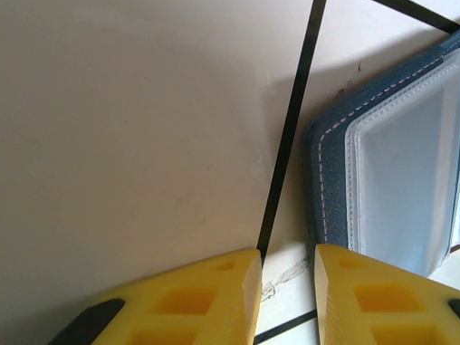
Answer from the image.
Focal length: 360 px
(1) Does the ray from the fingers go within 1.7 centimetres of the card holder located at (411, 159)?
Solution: no
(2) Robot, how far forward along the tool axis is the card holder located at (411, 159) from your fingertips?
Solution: To be level with the card holder located at (411, 159), the gripper must still advance 2.1 centimetres.
